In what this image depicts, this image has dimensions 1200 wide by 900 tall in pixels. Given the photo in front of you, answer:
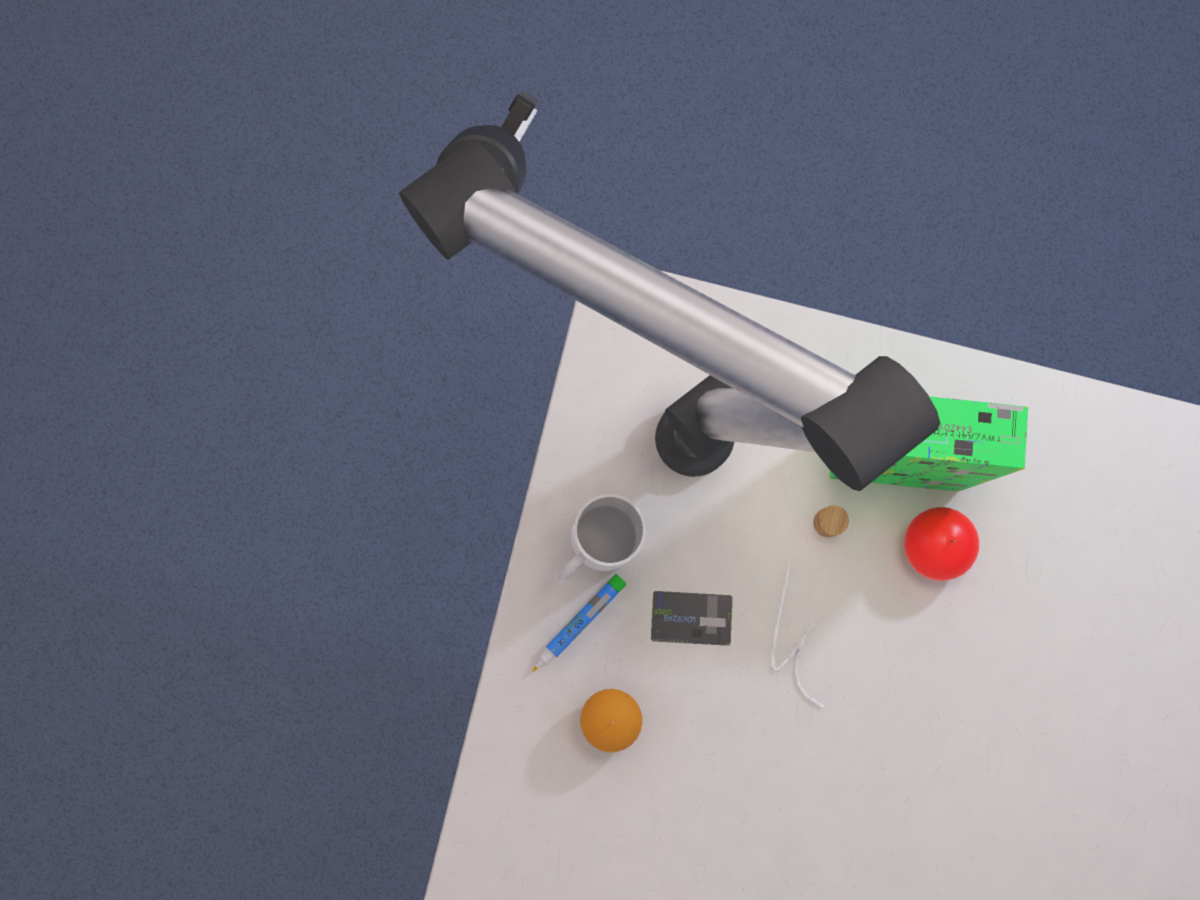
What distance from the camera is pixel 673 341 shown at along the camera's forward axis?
1010 millimetres

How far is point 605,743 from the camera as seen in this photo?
57.63 inches

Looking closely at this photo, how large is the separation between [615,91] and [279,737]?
126.0cm

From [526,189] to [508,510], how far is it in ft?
1.861

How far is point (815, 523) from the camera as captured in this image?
1544mm

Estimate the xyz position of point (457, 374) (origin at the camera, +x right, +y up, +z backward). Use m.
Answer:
(-0.246, 0.130, -2.471)

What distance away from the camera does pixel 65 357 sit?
2.444 meters

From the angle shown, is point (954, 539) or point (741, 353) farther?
point (954, 539)

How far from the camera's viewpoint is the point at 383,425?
8.051ft

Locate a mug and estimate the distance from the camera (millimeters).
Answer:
(605,534), 1540 millimeters

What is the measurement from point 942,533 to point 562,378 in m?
0.436

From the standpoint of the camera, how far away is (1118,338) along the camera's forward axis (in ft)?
8.315

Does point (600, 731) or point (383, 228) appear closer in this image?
point (600, 731)

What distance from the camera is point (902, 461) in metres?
1.384

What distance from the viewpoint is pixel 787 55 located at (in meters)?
2.575

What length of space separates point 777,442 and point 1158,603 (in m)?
0.661

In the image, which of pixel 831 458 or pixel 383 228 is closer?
pixel 831 458

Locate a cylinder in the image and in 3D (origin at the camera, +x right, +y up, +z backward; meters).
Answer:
(831, 521), at (0.246, -0.076, -1.523)

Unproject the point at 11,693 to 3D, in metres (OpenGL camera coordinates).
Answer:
(-0.973, -0.402, -2.368)
